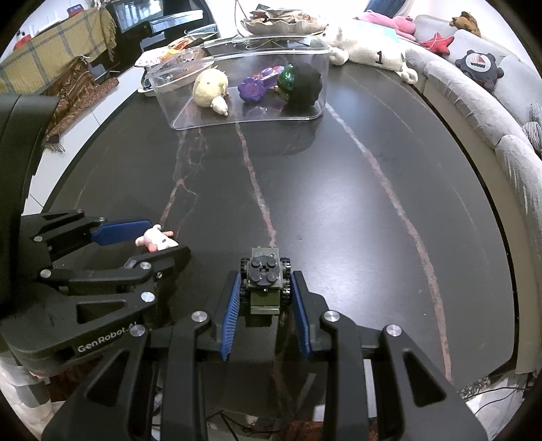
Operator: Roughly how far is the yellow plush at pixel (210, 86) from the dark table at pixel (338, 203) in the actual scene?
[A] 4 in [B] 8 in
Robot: B
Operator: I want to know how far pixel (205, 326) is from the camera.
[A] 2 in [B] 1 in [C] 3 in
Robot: C
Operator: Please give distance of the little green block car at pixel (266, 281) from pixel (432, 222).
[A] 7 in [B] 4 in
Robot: A
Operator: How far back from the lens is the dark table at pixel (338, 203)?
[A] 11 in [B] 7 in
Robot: B
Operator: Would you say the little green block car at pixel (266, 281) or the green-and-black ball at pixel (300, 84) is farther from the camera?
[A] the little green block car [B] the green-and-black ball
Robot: B
